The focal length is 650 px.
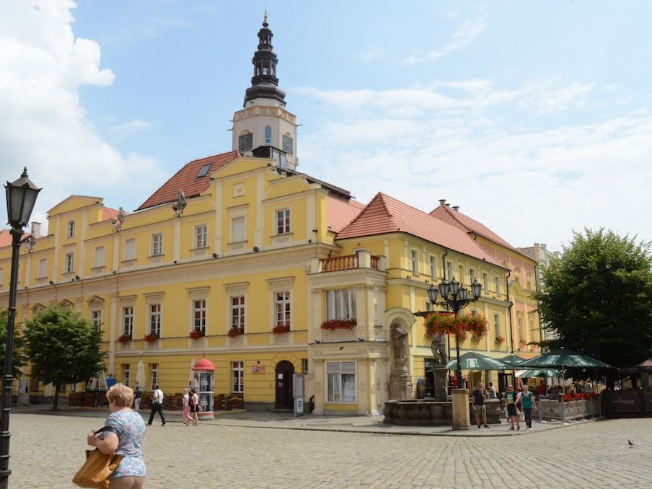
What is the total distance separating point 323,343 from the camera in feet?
106

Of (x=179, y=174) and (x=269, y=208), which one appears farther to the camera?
(x=179, y=174)

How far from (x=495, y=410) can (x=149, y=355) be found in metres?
22.6

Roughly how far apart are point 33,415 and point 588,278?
98.1 feet

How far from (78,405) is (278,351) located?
14486 mm

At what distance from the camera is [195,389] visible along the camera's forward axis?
31.0 m

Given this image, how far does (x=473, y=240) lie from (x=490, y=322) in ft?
23.9

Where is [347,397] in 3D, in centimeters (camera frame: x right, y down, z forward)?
(103, 741, 3145)

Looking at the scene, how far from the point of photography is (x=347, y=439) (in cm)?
2020

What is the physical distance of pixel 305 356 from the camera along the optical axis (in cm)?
3322

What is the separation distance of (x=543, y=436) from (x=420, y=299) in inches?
603

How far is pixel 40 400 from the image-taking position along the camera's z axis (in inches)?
1774

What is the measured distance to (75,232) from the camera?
154ft

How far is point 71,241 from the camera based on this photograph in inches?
1841

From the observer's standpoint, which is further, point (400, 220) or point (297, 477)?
point (400, 220)

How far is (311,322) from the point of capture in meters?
33.1

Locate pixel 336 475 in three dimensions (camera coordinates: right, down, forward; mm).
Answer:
(192, 4233, 11851)

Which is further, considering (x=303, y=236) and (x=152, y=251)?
(x=152, y=251)

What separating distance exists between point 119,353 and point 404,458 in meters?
30.6

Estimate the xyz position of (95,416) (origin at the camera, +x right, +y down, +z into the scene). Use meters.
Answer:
(-11.44, 8.54, 32.18)

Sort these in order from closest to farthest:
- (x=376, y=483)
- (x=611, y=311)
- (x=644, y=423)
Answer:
(x=376, y=483), (x=644, y=423), (x=611, y=311)

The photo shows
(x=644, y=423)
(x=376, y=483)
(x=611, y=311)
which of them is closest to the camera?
(x=376, y=483)

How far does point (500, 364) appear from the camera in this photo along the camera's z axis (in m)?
29.5
